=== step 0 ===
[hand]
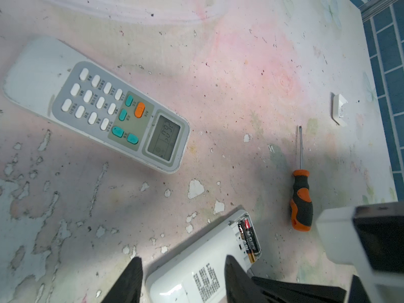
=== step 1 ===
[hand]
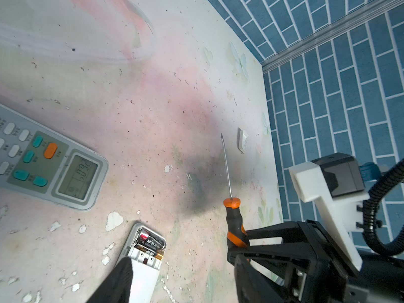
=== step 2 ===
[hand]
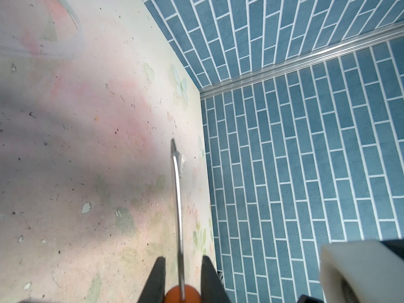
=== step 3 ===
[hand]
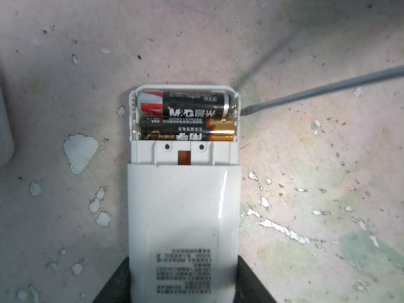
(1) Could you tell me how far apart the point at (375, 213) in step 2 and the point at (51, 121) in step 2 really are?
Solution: 82.7 centimeters.
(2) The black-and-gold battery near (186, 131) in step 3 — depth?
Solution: 8.5 centimeters.
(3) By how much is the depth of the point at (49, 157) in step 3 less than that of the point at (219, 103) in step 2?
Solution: 71.9 centimeters.
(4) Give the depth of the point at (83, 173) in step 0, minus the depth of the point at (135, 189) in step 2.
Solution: -13.3 centimeters.
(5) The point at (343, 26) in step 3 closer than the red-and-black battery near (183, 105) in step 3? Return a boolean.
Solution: False
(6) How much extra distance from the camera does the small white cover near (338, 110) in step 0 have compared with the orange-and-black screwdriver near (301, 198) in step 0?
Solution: 13.7 centimeters.
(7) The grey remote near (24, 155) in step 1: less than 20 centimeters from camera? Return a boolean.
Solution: True
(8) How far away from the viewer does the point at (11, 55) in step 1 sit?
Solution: 13.7 centimeters.
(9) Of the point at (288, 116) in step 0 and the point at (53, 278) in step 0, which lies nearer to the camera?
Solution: The point at (53, 278) in step 0.
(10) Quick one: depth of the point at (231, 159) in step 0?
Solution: 21.4 centimeters.
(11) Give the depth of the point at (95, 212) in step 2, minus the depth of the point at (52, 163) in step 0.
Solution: 7.0 centimeters.
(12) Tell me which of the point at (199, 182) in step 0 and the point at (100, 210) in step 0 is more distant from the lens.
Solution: The point at (199, 182) in step 0.
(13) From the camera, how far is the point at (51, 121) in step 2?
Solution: 15.5 centimeters.
